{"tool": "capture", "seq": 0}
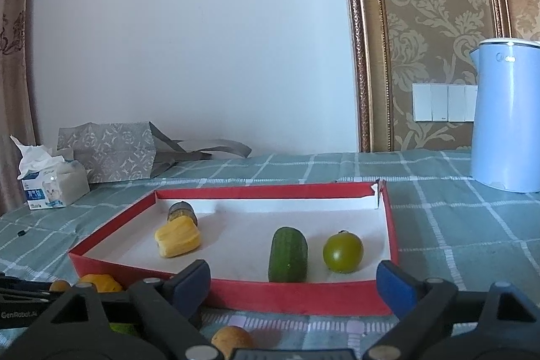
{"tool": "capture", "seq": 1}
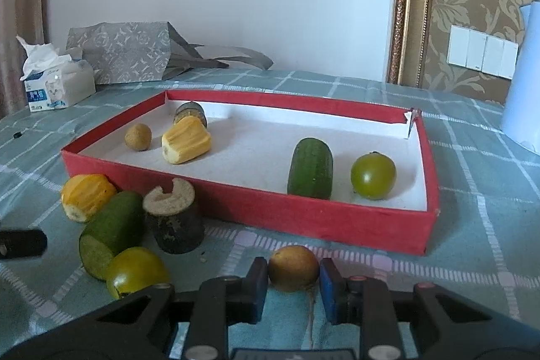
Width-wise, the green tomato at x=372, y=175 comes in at 3.3cm.
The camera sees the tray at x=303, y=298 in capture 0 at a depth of 20.9cm.
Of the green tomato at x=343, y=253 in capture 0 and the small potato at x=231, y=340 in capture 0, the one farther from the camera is the green tomato.
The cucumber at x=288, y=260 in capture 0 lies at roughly 24.3cm from the camera.
